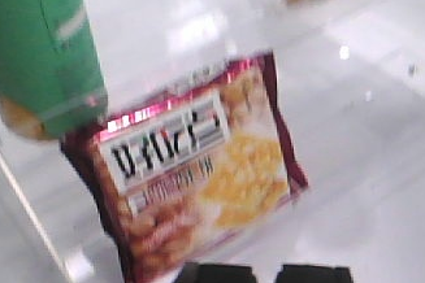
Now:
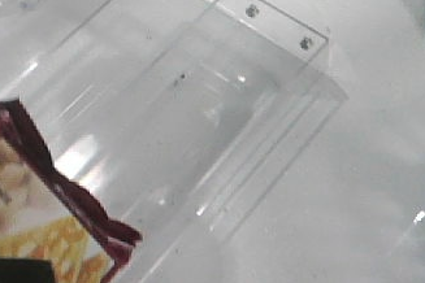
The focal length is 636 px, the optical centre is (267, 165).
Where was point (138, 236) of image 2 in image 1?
[307, 186]
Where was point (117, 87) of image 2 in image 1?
[302, 104]
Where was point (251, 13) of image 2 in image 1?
[411, 70]
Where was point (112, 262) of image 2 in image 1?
[288, 191]
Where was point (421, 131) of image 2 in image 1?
out of view
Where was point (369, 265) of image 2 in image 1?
out of view
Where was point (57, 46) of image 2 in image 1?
hidden
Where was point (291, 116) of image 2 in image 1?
out of view
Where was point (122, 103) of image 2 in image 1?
[304, 114]
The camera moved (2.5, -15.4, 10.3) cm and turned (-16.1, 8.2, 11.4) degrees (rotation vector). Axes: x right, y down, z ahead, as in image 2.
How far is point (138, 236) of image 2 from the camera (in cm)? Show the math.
Match in image 1: (307, 186)
Lens distortion: small
With the camera's turn undone = (307, 186) rotated by (16.1, -8.2, -11.4) degrees = (201, 5)
Disparity in y = 5 - 236 = -231 px
Pixels from centre = 5 - 165 = -160 px
Depth = (focal length · move down - pixels from centre · move ahead) / disparity = (636 · (-15.4) - (-160) · 10.3) / (-231) = (-9794.4 - (-1648)) / (-231) = -8146.4 / (-231) = 35.3 cm
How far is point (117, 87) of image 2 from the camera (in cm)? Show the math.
Match in image 1: (302, 104)
Lens distortion: small
With the camera's turn undone = (302, 104) rotated by (16.1, -8.2, -11.4) degrees = (177, -83)
Disparity in y = -83 - 87 = -170 px
Pixels from centre = -83 - 165 = -248 px
Depth = (focal length · move down - pixels from centre · move ahead) / disparity = (636 · (-15.4) - (-248) · 10.3) / (-170) = (-9794.4 - (-2554.4)) / (-170) = -7240 / (-170) = 42.6 cm
